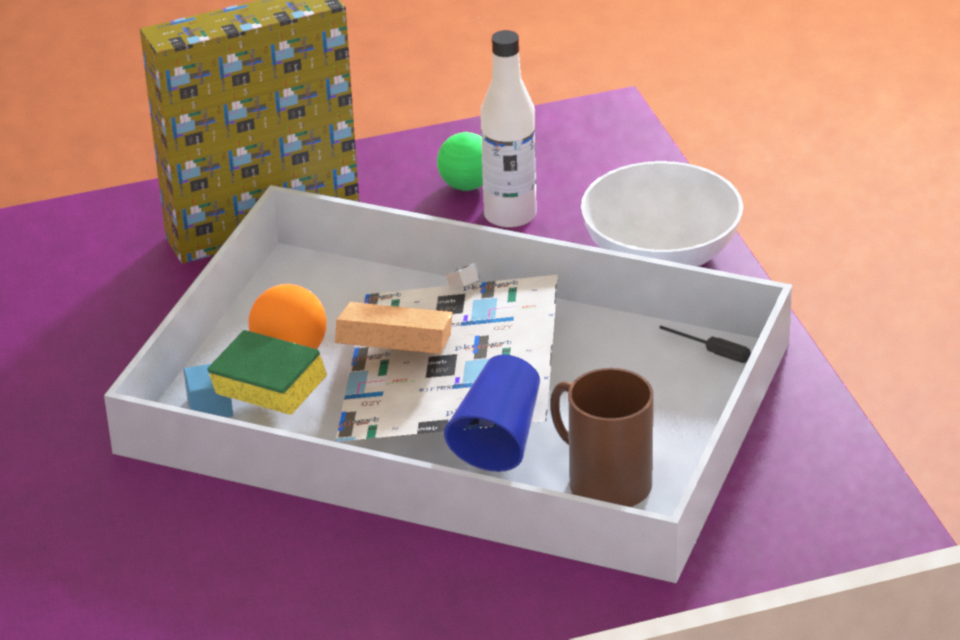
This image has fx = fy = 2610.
| the sponge located at [267, 372] → the box located at [247, 113] length | 0.37m |
| sensor-to-box located at [247, 113] distance | 2.86m |
| distance from camera to the sponge located at [267, 372] | 2.62m |
| the spot at [928, 78] or the spot at [337, 139] farther away | the spot at [928, 78] |
| the spot at [928, 78] → the spot at [337, 139] length | 1.94m |
| the spot at [22, 181] depth estimate | 4.42m |
